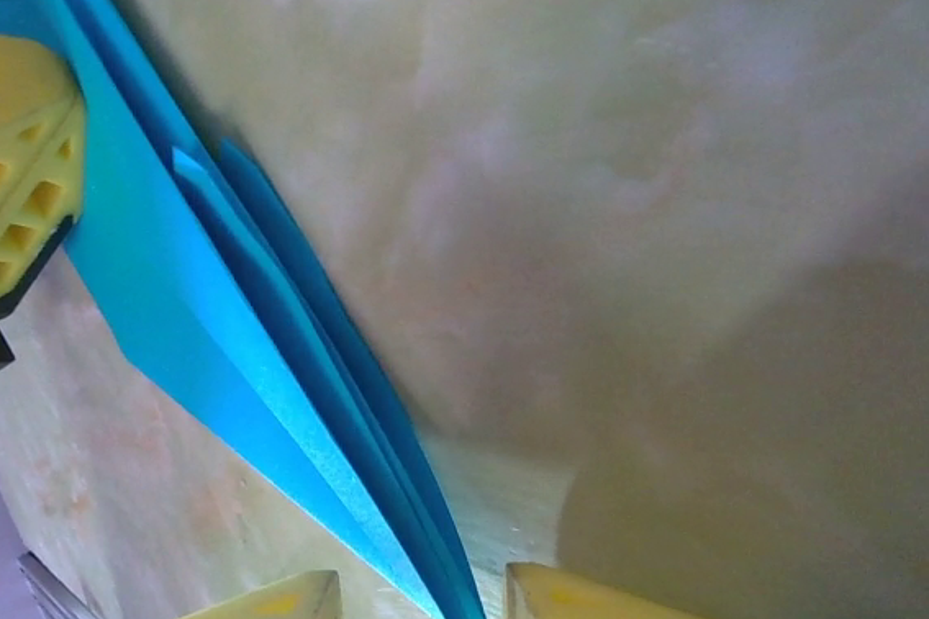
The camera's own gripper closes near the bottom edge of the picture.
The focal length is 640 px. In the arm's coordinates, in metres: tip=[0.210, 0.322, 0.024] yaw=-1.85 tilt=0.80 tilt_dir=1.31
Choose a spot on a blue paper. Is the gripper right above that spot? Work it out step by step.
Blue paper: at (210, 287)
Going straight down, the gripper lands at: (444, 578)
Gap right in the image ≈ -0.058 m
Gap up in the image ≈ 0.032 m
Image right, in the arm's axes = (cos(yaw), sin(yaw)) = (cos(-1.85), sin(-1.85)) = (-0.276, -0.961)
Image up, in the arm's axes = (-sin(yaw), cos(yaw)) = (0.961, -0.276)
Move = gap right · image right + gap up · image up = -0.058 · (-0.276, -0.961) + 0.032 · (0.961, -0.276) = (0.047, 0.047) m
Goal = tip + move = (0.210, 0.322) + (0.047, 0.047) = (0.257, 0.369) m
Length of the move = √(0.047² + 0.047²) = 0.066 m
Lined up (within 0.02 m)? 0.066 ≥ 0.02, so no
